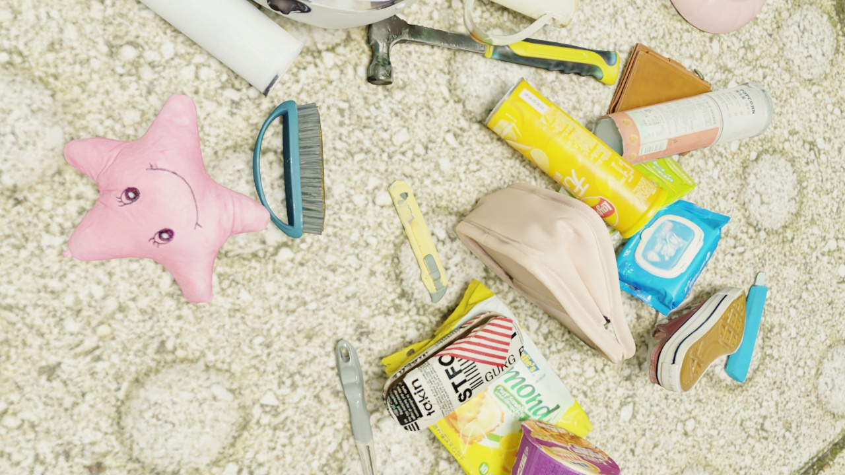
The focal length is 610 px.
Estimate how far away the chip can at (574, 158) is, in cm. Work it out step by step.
Edges: (500, 99), (649, 218)
Real size across the line of sight ≈ 22.0 cm
Size in the image = sqrt((649 - 500)^2 + (218 - 99)^2) = 191 px
Depth = focal length * real size / size in the image = 610 * 22.0 / 191 = 70.3 cm
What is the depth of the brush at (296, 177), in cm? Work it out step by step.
Edges: (286, 101), (290, 237)
Real size across the line of sight ≈ 14.2 cm
Size in the image = sqrt((290 - 286)^2 + (237 - 101)^2) = 136 px
Depth = focal length * real size / size in the image = 610 * 14.2 / 136 = 63.7 cm
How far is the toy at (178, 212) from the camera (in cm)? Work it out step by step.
Edges: (185, 95), (185, 298)
Real size across the line of sight ≈ 19.6 cm
Size in the image = 298 - 95 = 203 px
Depth = focal length * real size / size in the image = 610 * 19.6 / 203 = 58.9 cm
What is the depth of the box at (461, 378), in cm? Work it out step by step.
Edges: (390, 415), (515, 325)
Real size across the line of sight ≈ 15.9 cm
Size in the image = sqrt((515 - 390)^2 + (415 - 325)^2) = 154 px
Depth = focal length * real size / size in the image = 610 * 15.9 / 154 = 63.0 cm
